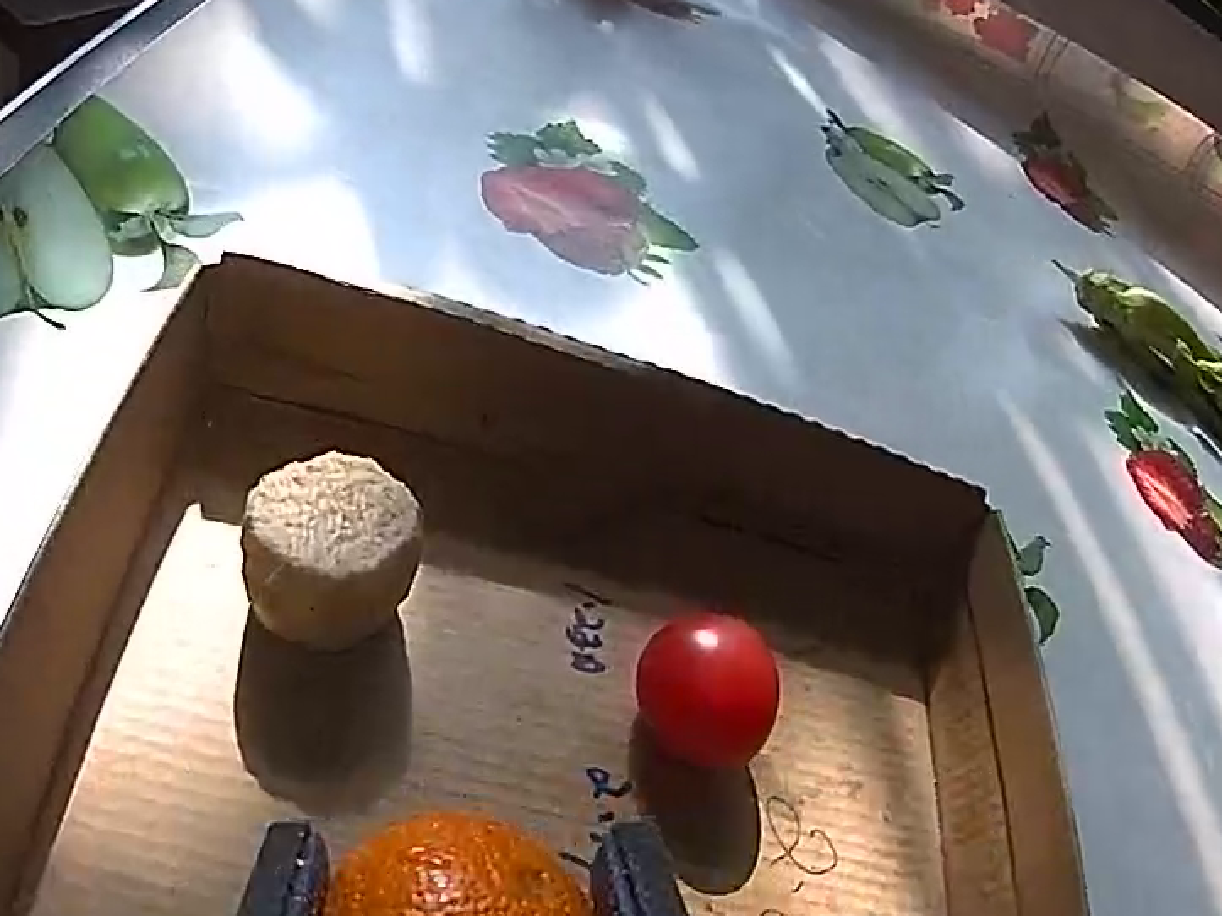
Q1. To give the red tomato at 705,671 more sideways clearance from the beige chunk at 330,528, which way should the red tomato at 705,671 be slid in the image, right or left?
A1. right

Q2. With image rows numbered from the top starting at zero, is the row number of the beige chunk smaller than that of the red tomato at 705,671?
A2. yes

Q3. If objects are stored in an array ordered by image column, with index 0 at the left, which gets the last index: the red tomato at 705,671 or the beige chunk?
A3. the red tomato

